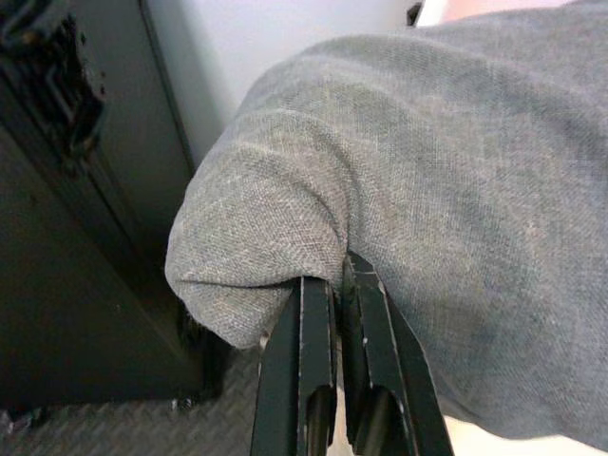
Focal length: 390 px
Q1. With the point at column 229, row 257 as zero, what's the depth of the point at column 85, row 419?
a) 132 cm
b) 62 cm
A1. b

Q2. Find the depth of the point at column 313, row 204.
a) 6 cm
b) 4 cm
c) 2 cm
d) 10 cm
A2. d

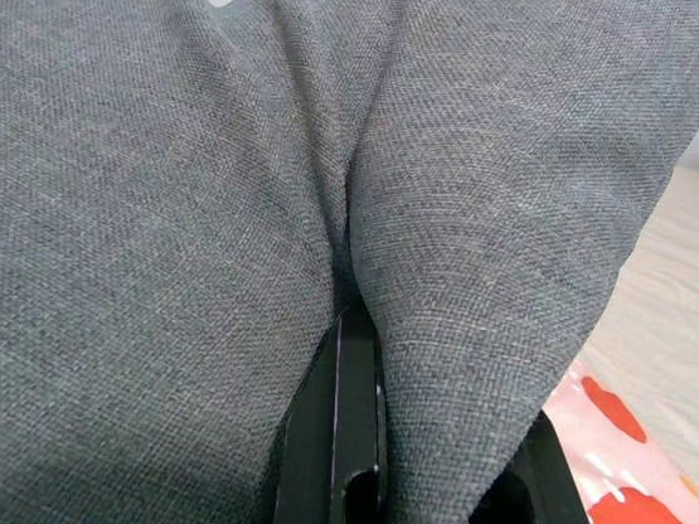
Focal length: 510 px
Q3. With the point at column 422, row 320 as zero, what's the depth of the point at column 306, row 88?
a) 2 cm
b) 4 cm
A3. b

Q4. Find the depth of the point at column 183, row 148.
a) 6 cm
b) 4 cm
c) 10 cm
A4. c

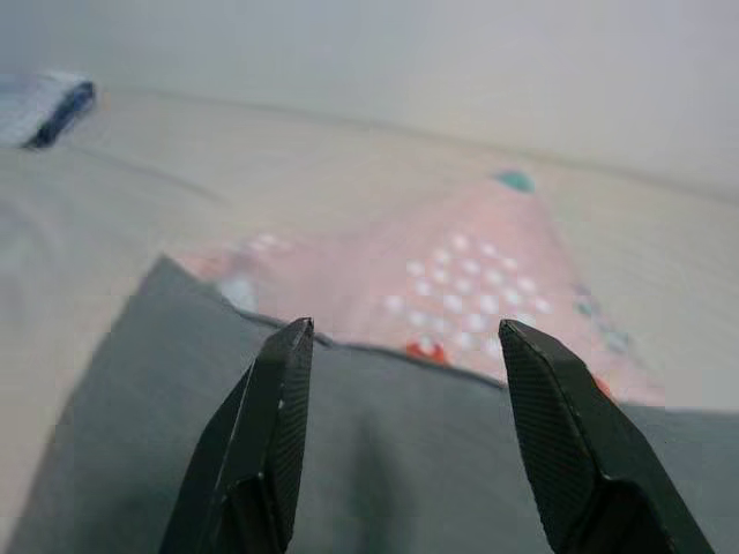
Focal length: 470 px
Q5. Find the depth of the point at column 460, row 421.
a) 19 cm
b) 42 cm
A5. a

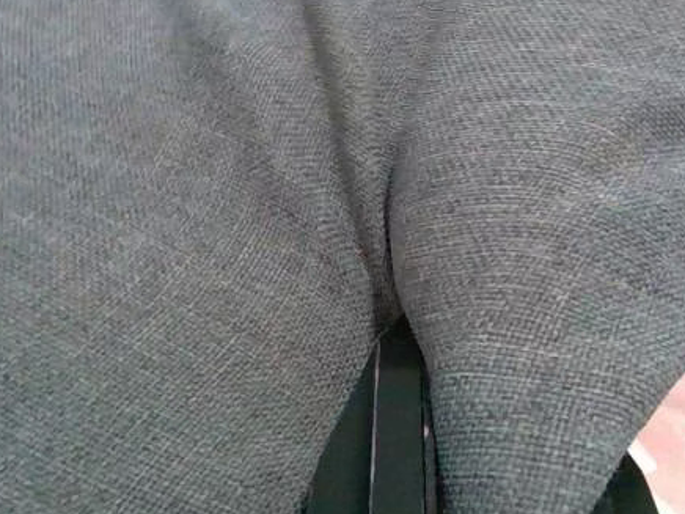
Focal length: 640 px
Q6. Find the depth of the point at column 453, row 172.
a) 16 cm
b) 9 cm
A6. b

